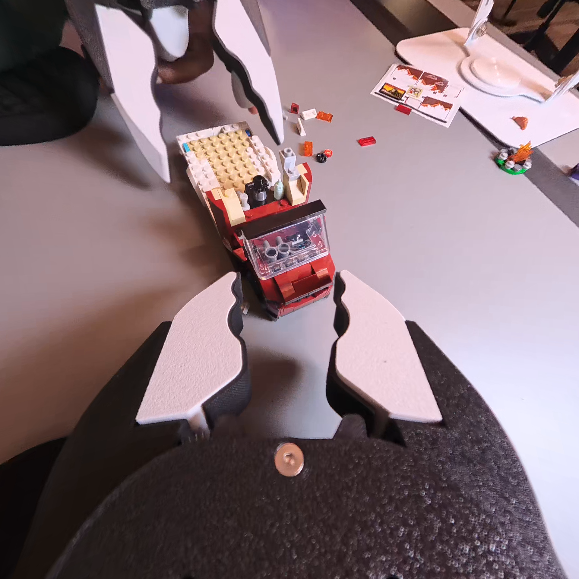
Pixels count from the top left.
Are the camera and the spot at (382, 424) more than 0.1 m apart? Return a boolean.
False

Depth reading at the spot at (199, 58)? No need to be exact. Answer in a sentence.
The depth is 0.20 m.

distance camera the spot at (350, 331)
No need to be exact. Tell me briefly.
0.09 m, roughly.

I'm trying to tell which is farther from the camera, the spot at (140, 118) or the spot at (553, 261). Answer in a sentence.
The spot at (553, 261) is the farther one.

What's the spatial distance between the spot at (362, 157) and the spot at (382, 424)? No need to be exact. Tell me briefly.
Somewhere around 0.25 m.

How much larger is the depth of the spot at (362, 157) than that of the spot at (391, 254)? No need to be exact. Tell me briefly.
Looks like 0.04 m.

